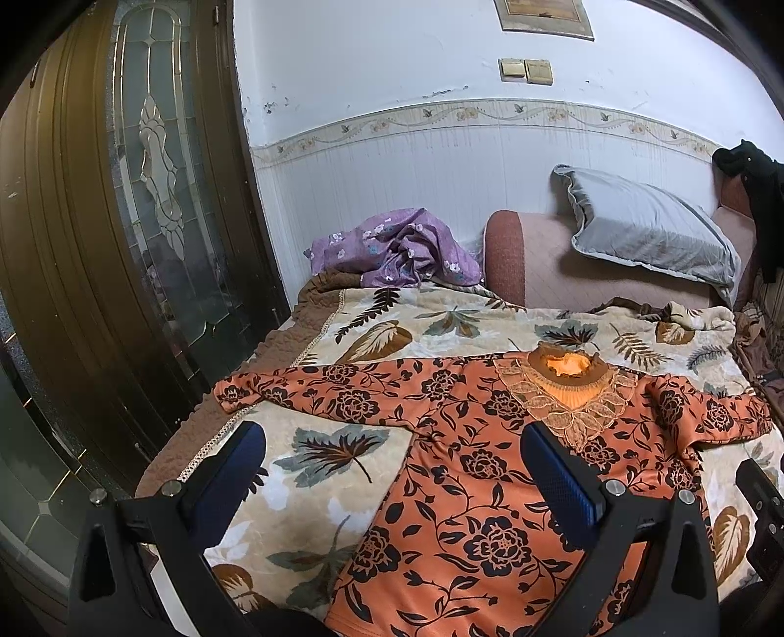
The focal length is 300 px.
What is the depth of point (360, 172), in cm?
96.0
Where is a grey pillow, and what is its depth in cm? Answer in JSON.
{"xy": [627, 222], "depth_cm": 50.0}
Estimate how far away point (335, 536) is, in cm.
29.8
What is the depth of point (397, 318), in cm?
69.6
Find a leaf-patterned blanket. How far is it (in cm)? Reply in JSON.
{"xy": [325, 476], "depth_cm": 36.7}
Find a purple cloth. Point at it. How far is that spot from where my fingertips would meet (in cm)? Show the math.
Where the fingertips would meet: at (390, 415), depth ~ 13.1 cm
Purple cloth: at (398, 248), depth ~ 74.7 cm
Ahead = object depth - fingertip depth = 74.7 - 13.1 = 61.6 cm
Right of the fingertips ~ 1.9 cm
Down from the fingertips ~ -26.1 cm
Total distance = sqrt(ahead**2 + right**2 + down**2) = sqrt(61.6**2 + 1.9**2 + (-26.1)**2) = 66.9 cm
